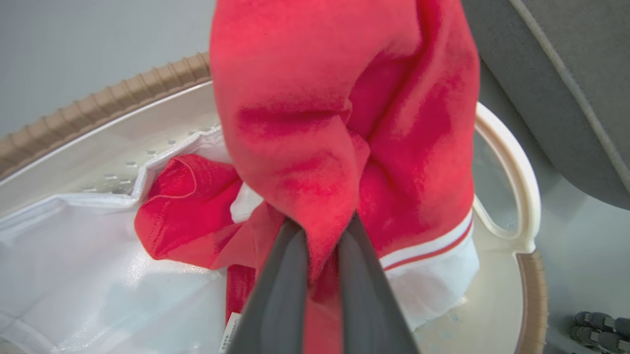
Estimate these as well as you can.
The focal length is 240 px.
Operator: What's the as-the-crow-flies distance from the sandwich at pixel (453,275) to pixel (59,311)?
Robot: I can't answer that: there isn't a sandwich in the photo.
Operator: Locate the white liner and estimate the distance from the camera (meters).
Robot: (74,275), 0.135 m
